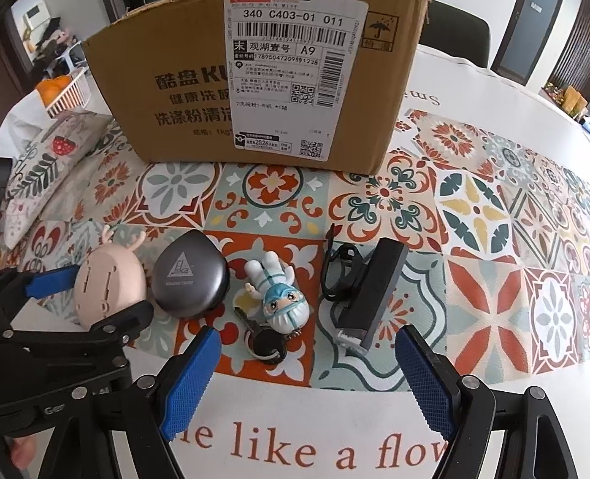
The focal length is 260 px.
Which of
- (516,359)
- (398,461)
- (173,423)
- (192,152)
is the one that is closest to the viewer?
(173,423)

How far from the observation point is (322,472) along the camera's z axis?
113 millimetres

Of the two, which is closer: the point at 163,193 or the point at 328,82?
the point at 328,82

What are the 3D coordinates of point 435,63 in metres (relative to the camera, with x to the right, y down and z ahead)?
(0.251, -0.333, 0.348)

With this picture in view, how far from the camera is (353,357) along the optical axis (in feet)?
0.486

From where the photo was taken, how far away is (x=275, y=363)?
0.144 metres

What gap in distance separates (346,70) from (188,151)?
150 mm

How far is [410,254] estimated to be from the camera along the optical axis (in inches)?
7.04

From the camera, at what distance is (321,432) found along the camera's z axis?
0.416 ft

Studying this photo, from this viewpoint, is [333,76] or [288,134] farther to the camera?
[288,134]

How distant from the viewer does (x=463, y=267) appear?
171mm

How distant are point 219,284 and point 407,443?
0.160 metres

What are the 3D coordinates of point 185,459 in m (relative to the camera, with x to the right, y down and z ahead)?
(-0.078, 0.146, 0.117)

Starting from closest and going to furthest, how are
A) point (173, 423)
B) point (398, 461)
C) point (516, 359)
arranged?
1. point (173, 423)
2. point (398, 461)
3. point (516, 359)

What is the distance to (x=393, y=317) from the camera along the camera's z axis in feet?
0.519

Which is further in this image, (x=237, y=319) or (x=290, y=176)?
(x=290, y=176)

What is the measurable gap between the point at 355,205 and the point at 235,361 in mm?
143

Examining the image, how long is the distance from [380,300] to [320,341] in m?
0.047

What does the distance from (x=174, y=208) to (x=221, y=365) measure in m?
0.135

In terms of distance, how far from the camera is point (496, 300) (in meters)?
0.157

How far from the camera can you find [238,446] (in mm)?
123

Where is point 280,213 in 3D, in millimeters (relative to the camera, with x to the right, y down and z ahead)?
(-11, -19, 197)

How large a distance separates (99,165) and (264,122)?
235 mm
